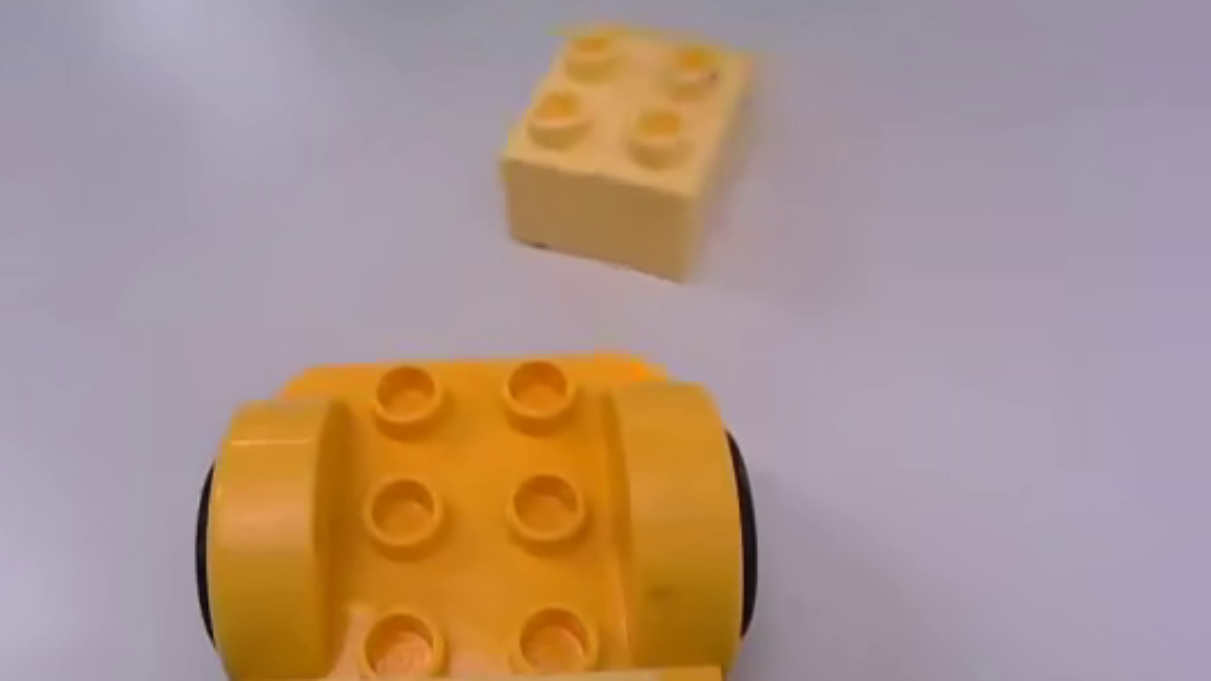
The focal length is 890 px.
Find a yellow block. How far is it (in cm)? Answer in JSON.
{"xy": [432, 516], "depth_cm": 9.7}
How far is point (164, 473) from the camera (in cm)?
13.7
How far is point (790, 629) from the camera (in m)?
0.113
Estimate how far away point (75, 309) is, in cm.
15.9
